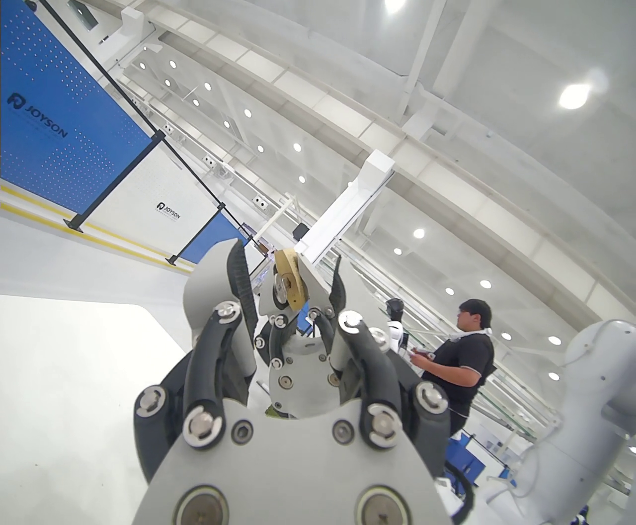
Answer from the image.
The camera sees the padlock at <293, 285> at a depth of 167mm.
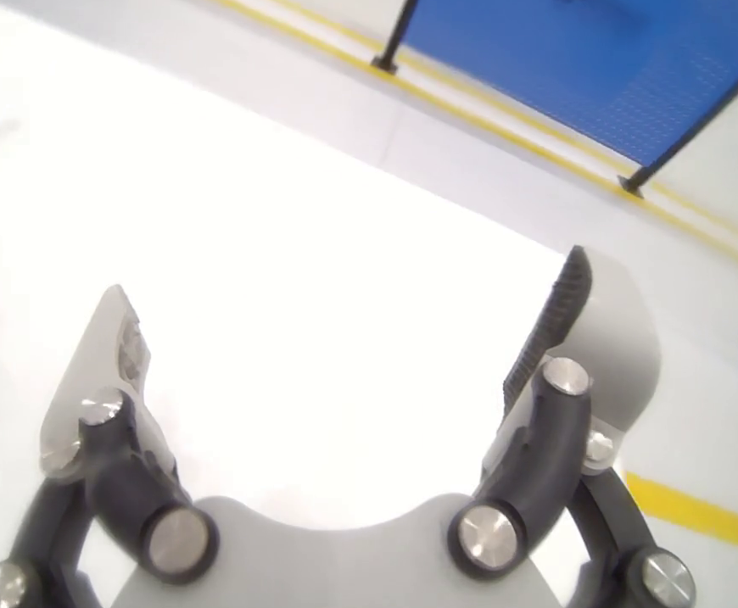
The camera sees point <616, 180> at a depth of 2070mm.
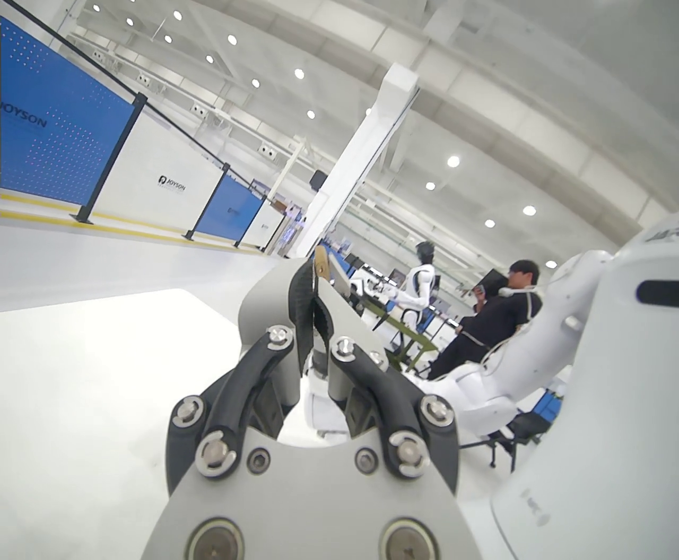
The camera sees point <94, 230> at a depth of 2005mm.
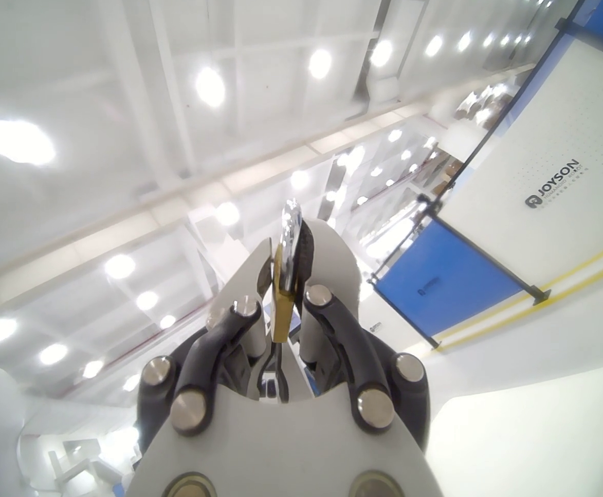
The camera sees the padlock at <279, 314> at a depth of 131mm.
